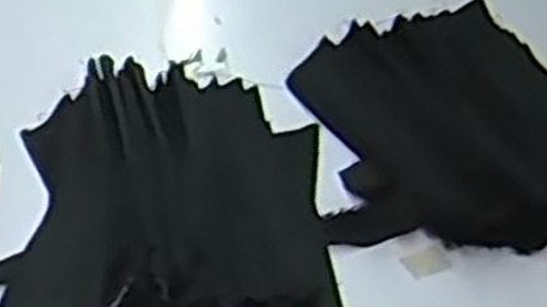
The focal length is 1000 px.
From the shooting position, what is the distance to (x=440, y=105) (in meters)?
0.709

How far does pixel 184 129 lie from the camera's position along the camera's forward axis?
645 mm

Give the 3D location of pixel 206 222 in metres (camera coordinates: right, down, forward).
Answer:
(-0.040, 0.042, 0.604)

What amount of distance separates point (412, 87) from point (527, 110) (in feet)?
0.315

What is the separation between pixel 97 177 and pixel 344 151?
0.594ft

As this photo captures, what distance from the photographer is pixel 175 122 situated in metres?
0.645

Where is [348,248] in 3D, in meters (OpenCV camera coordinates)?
(0.048, 0.061, 0.648)

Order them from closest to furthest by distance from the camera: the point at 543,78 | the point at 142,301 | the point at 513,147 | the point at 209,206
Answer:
1. the point at 142,301
2. the point at 209,206
3. the point at 513,147
4. the point at 543,78

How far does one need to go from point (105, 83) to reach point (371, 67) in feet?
0.646

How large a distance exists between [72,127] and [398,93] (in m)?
0.227

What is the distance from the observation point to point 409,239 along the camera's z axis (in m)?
0.664

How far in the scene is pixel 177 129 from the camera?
644 millimetres

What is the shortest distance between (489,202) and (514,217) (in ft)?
0.064

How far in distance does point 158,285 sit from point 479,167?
0.834 ft

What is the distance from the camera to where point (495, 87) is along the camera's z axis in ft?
2.441

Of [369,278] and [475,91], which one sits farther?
[475,91]

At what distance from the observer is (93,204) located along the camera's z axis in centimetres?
65.5

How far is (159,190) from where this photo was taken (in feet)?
1.938

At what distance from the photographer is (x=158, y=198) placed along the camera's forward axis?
1.922 feet

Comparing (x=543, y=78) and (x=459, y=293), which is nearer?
(x=459, y=293)

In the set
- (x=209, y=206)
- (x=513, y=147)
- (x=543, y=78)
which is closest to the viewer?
(x=209, y=206)

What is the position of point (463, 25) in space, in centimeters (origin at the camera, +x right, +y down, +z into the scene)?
(14.1, -9.5, 77.0)

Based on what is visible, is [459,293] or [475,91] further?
[475,91]
